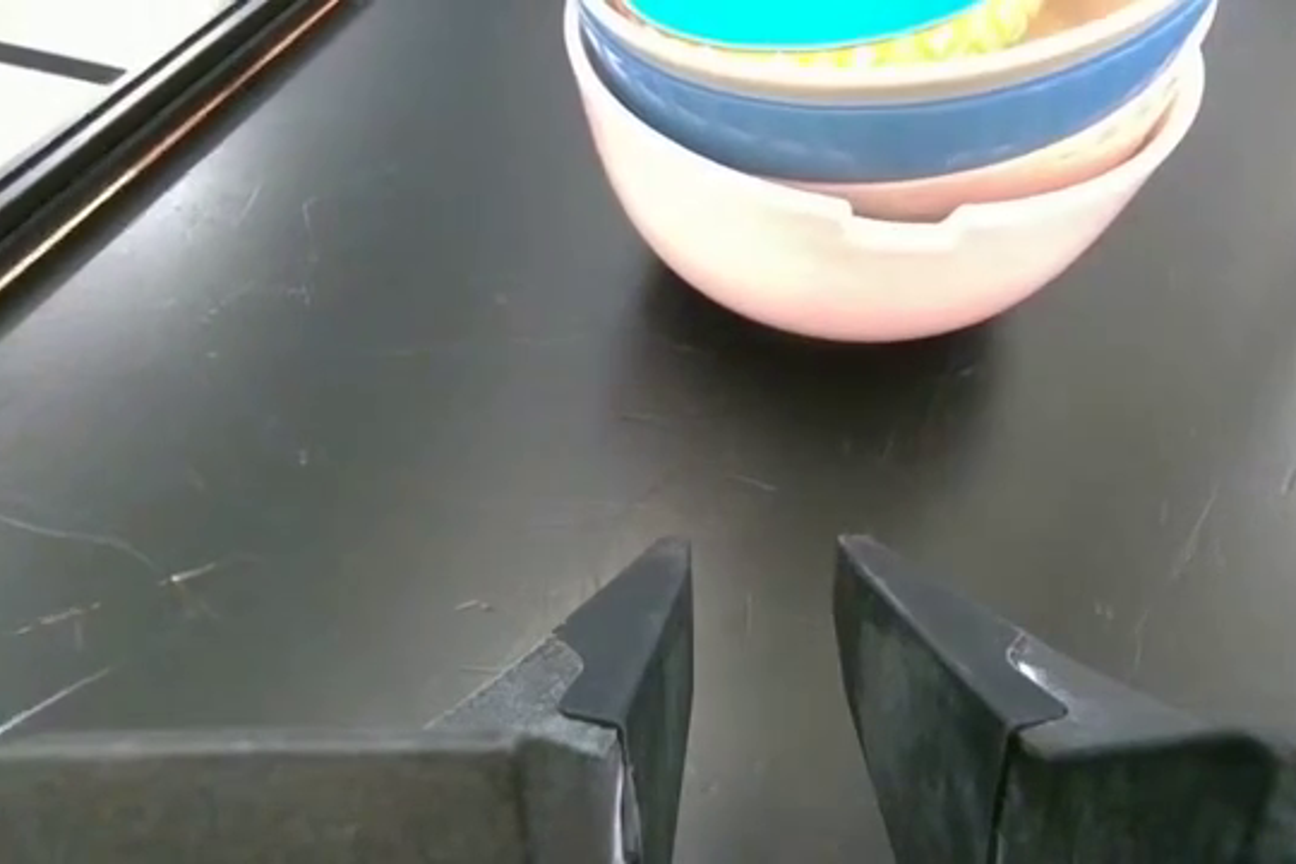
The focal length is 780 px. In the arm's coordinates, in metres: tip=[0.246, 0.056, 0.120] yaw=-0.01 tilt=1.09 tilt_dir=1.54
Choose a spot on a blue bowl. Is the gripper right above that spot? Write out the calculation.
Blue bowl: at (776, 140)
Spot straight below the gripper: (719, 822)
Gap right in the image ≈ 0.009 m
Gap up in the image ≈ 0.107 m
Image right, in the arm's axes = (cos(yaw), sin(yaw)) = (cos(-0.01), sin(-0.01)) = (1.000, -0.010)
Image up, in the arm's axes = (-sin(yaw), cos(yaw)) = (0.010, 1.000)
Move = gap right · image right + gap up · image up = 0.009 · (1.000, -0.010) + 0.107 · (0.010, 1.000) = (0.010, 0.107) m
Goal = tip + move = (0.246, 0.056) + (0.010, 0.107) = (0.256, 0.163) m
Length of the move = √(0.010² + 0.107²) = 0.107 m
Lined up (within 0.02 m)? 0.107 ≥ 0.02, so no
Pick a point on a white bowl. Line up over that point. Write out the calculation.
White bowl: at (846, 277)
Spot straight below the gripper: (719, 822)
Gap right in the image ≈ 0.029 m
Gap up in the image ≈ 0.101 m
Image right, in the arm's axes = (cos(yaw), sin(yaw)) = (cos(-0.01), sin(-0.01)) = (1.000, -0.010)
Image up, in the arm's axes = (-sin(yaw), cos(yaw)) = (0.010, 1.000)
Move = gap right · image right + gap up · image up = 0.029 · (1.000, -0.010) + 0.101 · (0.010, 1.000) = (0.030, 0.101) m
Goal = tip + move = (0.246, 0.056) + (0.030, 0.101) = (0.276, 0.157) m
Length of the move = √(0.030² + 0.101²) = 0.105 m
Lined up to begin with (within 0.02 m)? 0.105 ≥ 0.02, so no
